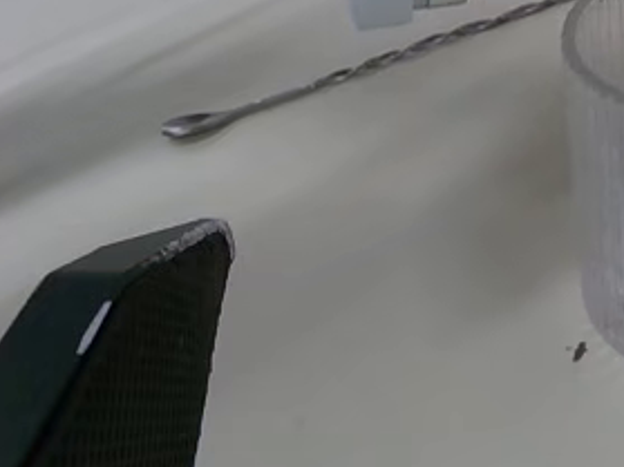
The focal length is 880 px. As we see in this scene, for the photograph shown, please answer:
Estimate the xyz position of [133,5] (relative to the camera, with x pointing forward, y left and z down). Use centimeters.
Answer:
(45.3, 8.8, -11.5)

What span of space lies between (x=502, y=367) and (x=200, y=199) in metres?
0.14

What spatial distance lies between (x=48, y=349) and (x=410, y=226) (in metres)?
0.23

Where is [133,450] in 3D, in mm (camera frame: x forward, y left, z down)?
(78, 15, 18)

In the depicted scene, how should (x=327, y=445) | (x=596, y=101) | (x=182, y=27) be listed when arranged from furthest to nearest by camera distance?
(x=182, y=27), (x=327, y=445), (x=596, y=101)

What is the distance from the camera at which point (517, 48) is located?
35.2 centimetres

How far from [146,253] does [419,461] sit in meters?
0.16

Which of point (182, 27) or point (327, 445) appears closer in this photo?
point (327, 445)

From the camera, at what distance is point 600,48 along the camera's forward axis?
209mm

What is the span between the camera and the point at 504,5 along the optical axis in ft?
1.24

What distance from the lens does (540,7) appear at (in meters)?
0.37

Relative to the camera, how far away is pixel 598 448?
221 mm

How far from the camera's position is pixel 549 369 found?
24.1 centimetres

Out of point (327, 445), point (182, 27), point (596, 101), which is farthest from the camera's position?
point (182, 27)

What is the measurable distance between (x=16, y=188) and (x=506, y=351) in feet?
0.69

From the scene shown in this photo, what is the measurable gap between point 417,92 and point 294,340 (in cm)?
12.4

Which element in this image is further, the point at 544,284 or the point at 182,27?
the point at 182,27

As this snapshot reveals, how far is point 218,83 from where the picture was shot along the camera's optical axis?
384mm

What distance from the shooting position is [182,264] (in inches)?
3.58

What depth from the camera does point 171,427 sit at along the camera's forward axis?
8.7cm

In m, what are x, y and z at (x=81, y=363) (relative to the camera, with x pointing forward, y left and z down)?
(0.071, 0.017, 0.010)

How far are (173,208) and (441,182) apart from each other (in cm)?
9.8
